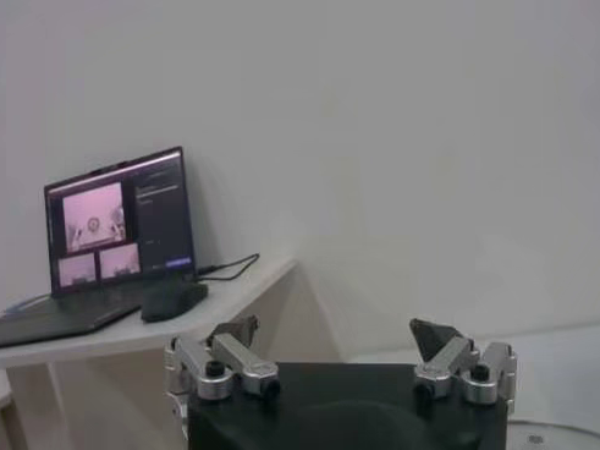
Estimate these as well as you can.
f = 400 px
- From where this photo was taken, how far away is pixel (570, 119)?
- 602 mm
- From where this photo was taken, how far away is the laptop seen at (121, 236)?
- 804 mm
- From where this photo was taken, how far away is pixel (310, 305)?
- 766 mm
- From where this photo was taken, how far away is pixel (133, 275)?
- 786 mm
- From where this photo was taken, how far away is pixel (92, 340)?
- 492 mm
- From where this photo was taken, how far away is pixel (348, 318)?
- 748 mm
